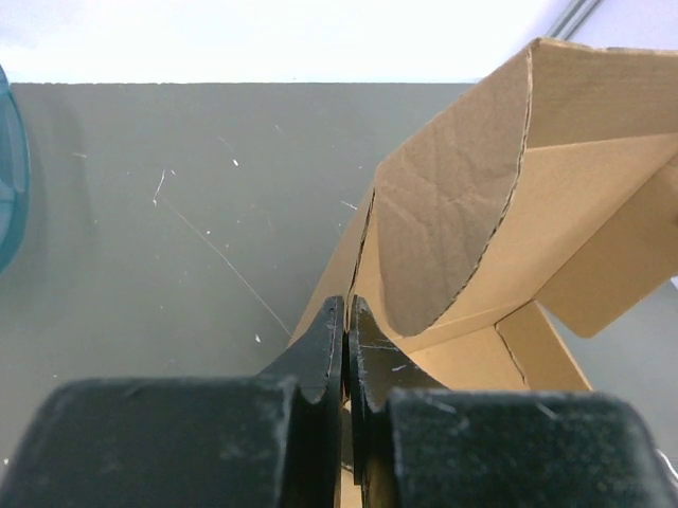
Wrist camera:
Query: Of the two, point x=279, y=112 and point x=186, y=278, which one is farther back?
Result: Point x=279, y=112
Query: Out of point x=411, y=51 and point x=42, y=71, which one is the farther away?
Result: Point x=411, y=51
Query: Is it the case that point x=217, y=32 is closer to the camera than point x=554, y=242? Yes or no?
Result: No
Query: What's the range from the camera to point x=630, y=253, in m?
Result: 0.297 metres
